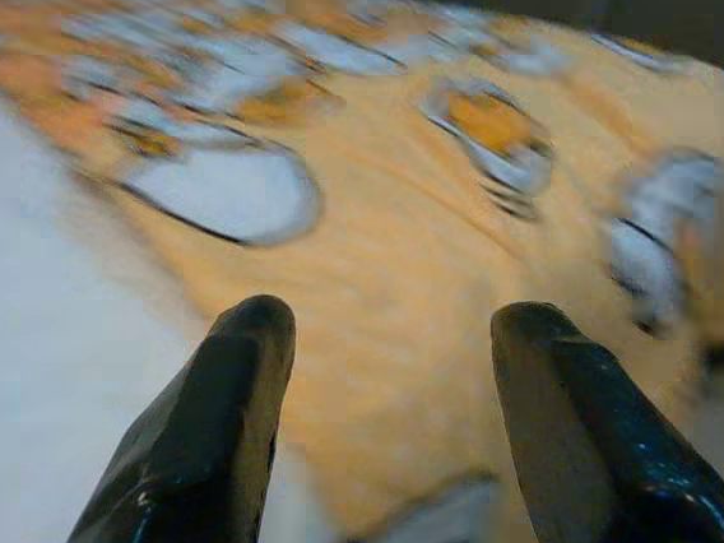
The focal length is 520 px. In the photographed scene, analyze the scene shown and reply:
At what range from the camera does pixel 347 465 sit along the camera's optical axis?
0.26 metres

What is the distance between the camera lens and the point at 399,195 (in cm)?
38.6

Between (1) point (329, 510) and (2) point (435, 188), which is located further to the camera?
(2) point (435, 188)

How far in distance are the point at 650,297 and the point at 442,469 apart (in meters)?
0.24

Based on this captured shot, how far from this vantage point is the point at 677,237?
434 mm

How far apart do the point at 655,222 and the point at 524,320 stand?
40.3 centimetres

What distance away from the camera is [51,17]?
85.2 centimetres

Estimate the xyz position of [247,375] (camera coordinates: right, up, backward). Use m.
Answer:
(-0.015, -0.014, -0.069)

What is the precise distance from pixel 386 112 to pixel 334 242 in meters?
0.21

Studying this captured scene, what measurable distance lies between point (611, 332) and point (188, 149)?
13.98 inches

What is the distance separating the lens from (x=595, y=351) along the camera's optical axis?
0.08m

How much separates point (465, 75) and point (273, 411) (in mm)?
596

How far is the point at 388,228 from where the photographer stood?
0.36 meters

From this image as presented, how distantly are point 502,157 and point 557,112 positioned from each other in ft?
0.47

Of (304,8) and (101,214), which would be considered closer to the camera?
(101,214)

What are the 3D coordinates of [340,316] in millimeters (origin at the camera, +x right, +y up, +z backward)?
(-12, -27, -300)

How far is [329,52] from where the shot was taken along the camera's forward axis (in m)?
0.69

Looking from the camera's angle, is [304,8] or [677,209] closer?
[677,209]

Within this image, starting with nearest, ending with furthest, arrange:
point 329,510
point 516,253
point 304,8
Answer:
point 329,510 < point 516,253 < point 304,8

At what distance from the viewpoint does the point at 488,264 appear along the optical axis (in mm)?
342

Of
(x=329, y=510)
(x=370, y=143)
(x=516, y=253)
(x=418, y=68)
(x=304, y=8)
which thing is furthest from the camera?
(x=304, y=8)

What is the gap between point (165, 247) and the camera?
33.5 cm

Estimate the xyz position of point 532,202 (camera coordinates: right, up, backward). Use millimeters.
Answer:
(128, 52, -393)
